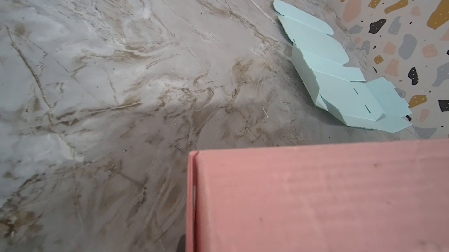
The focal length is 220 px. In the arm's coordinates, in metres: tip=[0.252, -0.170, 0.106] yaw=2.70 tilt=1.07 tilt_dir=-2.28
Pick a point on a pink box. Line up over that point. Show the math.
Pink box: pixel (350, 225)
Spot straight below the gripper: (194, 250)
Error right in the picture ~ 0.017 m
Error up in the picture ~ 0.004 m
Picture right, in the arm's axes = (cos(yaw), sin(yaw)) = (cos(2.70), sin(2.70)) = (-0.904, 0.427)
Picture up, in the arm's axes = (-sin(yaw), cos(yaw)) = (-0.427, -0.904)
Move = error right * picture right + error up * picture up = 0.017 * (-0.904, 0.427) + 0.004 * (-0.427, -0.904) = (-0.017, 0.004) m
Goal = tip + move = (0.252, -0.170) + (-0.017, 0.004) = (0.235, -0.166) m
Length of the move = sqrt((-0.017)**2 + 0.004**2) = 0.017 m
Lined up to begin with (within 0.02 m)? 0.017 < 0.02, so yes
